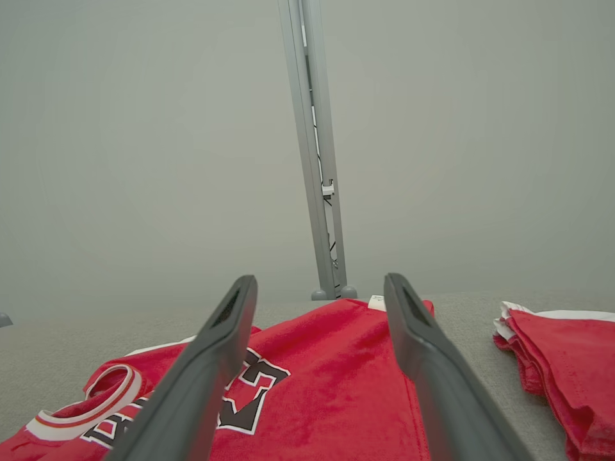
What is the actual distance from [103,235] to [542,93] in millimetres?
995

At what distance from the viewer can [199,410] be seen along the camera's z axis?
0.066 meters

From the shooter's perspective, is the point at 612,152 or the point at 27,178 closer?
the point at 612,152

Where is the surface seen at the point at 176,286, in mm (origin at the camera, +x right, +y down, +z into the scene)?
(-327, 140, 791)

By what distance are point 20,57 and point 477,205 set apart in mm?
1021

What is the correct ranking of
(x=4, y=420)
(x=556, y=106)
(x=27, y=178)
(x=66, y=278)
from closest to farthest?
1. (x=4, y=420)
2. (x=556, y=106)
3. (x=27, y=178)
4. (x=66, y=278)

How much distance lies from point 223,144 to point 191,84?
0.432ft

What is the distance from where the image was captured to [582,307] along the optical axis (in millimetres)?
354

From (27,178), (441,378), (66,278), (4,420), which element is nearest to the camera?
(441,378)

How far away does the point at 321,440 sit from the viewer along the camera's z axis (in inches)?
9.23

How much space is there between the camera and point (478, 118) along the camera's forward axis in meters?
0.596

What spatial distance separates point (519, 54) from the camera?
55.1cm

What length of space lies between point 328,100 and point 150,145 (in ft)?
1.295

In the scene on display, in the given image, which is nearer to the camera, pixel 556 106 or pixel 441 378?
pixel 441 378

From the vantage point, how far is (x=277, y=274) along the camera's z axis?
0.749m

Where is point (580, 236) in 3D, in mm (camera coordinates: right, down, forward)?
(566, 13, 631)

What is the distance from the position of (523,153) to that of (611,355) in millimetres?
493

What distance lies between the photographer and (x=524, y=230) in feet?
2.120

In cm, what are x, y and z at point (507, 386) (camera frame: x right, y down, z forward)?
(17.0, 13.3, 26.2)

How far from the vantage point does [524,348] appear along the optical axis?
24.8 centimetres

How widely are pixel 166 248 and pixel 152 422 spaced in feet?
2.519

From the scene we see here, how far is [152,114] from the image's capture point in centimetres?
66.9

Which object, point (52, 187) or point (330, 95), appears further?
point (52, 187)
